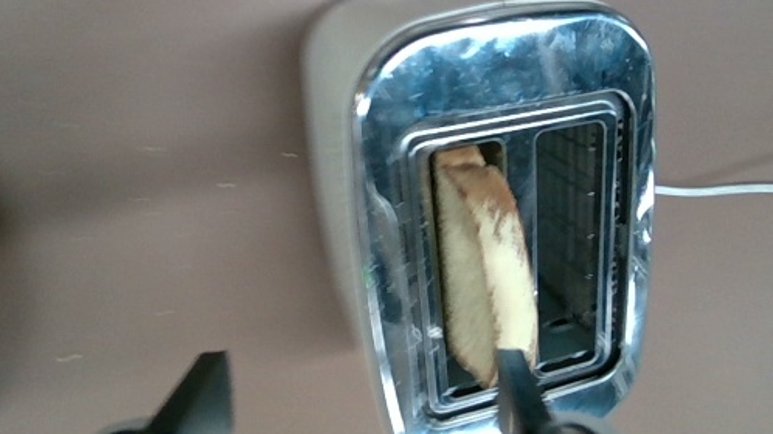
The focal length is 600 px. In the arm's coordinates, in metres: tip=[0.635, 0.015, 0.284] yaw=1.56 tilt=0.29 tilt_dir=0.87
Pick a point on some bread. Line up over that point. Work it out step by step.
Bread: at (483, 268)
Spot straight below the gripper: (291, 122)
Offset right in the image ~ 0.068 m
Offset up in the image ~ -0.022 m
Image right, in the arm's axes = (cos(yaw), sin(yaw)) = (cos(1.56), sin(1.56)) = (0.011, 1.000)
Image up, in the arm's axes = (-sin(yaw), cos(yaw)) = (-1.000, 0.011)
Move = offset right * image right + offset up * image up = 0.068 * (0.011, 1.000) + (-0.022) * (-1.000, 0.011) = (0.023, 0.068) m
Target = tip + move = (0.635, 0.015) + (0.023, 0.068) = (0.658, 0.083) m
Length of the move = sqrt(0.023**2 + 0.068**2) = 0.072 m
Lined up already (within 0.02 m)? 0.072 >= 0.02, so no
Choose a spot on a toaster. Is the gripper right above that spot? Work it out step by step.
Toaster: at (508, 73)
Spot straight below the gripper: (291, 122)
Offset right in the image ~ 0.084 m
Offset up in the image ~ 0.061 m
Image right, in the arm's axes = (cos(yaw), sin(yaw)) = (cos(1.56), sin(1.56)) = (0.011, 1.000)
Image up, in the arm's axes = (-sin(yaw), cos(yaw)) = (-1.000, 0.011)
Move = offset right * image right + offset up * image up = 0.084 * (0.011, 1.000) + 0.061 * (-1.000, 0.011) = (-0.060, 0.085) m
Target = tip + move = (0.635, 0.015) + (-0.060, 0.085) = (0.575, 0.100) m
Length of the move = sqrt((-0.060)**2 + 0.085**2) = 0.104 m
Lined up (within 0.02 m)? 0.104 >= 0.02, so no
